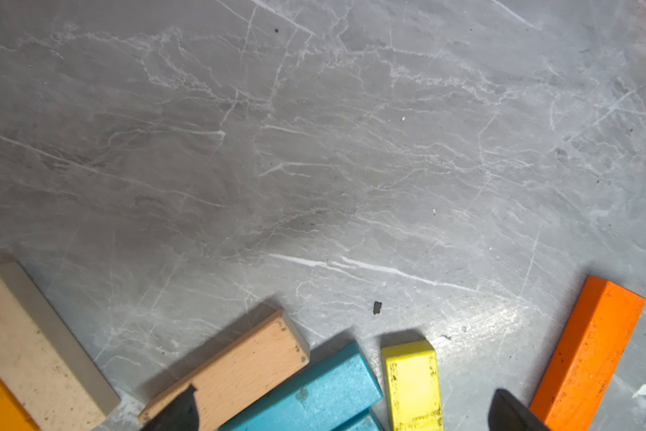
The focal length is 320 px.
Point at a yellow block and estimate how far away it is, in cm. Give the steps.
Location: (411, 364)
Endpoints: (393, 430), (442, 424)
Size in the image = √((442 − 393)² + (430 − 424)²) = 49 px
Actual size ≈ 2.9 cm
Depth = focal length × actual size / size in the image = 320 × 2.9 / 49 = 18.9 cm
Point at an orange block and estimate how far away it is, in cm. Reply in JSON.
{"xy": [607, 310], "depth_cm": 18.5}
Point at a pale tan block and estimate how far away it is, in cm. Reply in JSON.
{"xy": [10, 322], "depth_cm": 15.5}
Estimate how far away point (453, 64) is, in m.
0.179
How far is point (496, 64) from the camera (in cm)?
18.2
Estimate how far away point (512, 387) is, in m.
0.200
